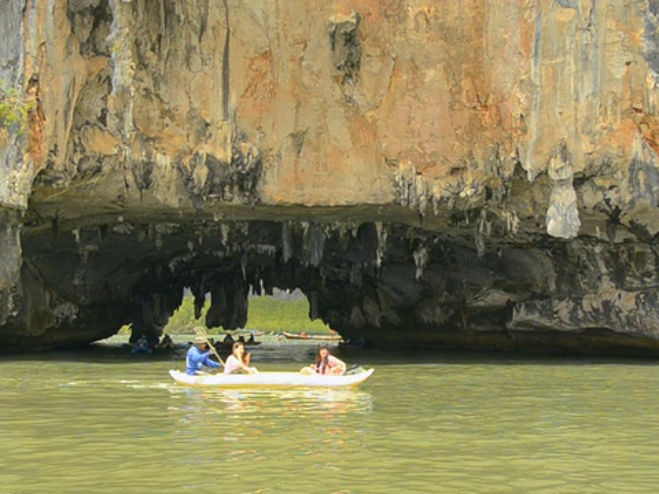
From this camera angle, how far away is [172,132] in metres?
22.5

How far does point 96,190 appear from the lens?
23.1m

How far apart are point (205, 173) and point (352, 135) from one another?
3.63m

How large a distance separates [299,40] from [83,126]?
538 cm

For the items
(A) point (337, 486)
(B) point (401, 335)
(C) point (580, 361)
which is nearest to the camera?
(A) point (337, 486)

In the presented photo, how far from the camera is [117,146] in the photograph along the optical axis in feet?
72.5

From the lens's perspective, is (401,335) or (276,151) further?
(401,335)

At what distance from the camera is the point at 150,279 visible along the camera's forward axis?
40.0m

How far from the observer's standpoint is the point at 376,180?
2332 centimetres

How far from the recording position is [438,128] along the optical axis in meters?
23.0

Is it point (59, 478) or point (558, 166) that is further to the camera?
point (558, 166)

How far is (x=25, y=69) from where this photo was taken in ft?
67.9

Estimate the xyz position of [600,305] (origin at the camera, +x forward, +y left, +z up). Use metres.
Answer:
(28.34, -7.97, -1.71)

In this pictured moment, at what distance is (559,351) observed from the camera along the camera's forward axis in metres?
32.9

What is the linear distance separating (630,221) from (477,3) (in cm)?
678

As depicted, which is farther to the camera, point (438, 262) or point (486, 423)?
point (438, 262)

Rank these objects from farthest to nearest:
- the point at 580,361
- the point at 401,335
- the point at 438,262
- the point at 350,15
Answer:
the point at 401,335, the point at 438,262, the point at 580,361, the point at 350,15

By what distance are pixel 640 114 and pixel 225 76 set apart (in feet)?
31.7

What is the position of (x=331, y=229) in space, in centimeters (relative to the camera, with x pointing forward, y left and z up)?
(2753, -6, 49)

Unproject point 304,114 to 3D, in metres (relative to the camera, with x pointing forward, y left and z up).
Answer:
(23.08, 0.61, 3.17)

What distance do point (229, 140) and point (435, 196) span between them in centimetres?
509

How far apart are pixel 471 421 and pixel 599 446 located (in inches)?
92.1

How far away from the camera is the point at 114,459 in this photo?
934cm
